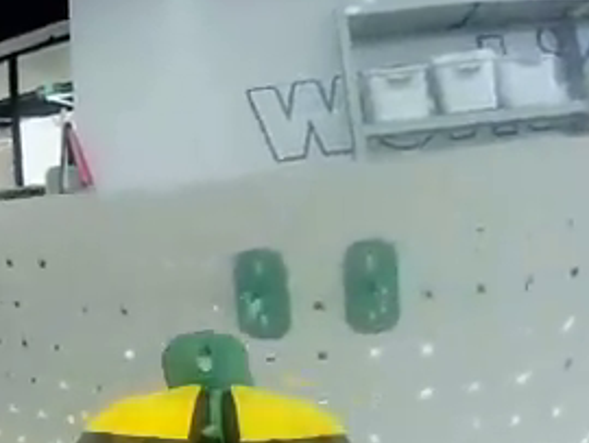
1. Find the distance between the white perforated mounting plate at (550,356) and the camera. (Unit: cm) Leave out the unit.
20.5
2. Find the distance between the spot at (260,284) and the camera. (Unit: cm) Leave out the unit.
21.7
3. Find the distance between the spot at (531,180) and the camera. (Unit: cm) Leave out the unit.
19.6
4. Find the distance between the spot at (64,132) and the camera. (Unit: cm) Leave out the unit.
245.9
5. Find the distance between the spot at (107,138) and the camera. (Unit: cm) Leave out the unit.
260.4
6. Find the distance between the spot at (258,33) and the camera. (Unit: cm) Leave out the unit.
261.4
